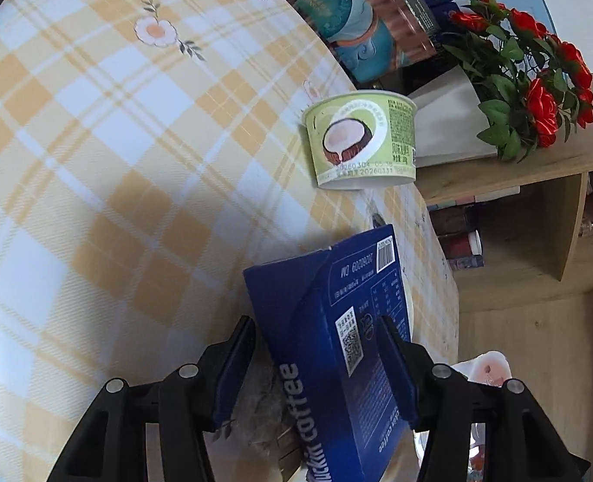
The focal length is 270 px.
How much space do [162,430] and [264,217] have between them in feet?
0.391

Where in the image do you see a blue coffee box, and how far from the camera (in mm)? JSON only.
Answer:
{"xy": [338, 353], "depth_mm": 96}

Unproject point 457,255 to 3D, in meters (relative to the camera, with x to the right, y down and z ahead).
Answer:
(0.415, 0.036, 0.601)

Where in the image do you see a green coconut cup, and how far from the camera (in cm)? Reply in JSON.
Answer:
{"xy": [362, 145], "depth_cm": 14.7}

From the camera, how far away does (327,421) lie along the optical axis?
9.0 cm

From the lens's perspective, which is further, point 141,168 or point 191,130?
point 191,130

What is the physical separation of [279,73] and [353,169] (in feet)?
0.367

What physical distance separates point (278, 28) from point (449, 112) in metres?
0.282

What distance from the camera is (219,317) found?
117 mm

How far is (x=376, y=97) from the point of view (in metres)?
0.140

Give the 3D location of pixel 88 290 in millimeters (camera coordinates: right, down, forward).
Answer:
(-77, 17, 75)

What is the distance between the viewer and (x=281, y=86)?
0.186 m

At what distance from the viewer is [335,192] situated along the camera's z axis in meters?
0.214

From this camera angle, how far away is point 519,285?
0.565 m

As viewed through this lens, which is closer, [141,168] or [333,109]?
[141,168]

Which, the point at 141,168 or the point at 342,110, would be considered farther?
the point at 342,110

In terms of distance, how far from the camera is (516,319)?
60.2cm

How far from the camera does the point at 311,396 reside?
0.304 feet

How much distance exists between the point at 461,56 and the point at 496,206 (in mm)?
669

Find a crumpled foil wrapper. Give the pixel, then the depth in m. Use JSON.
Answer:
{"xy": [265, 418], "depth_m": 0.119}
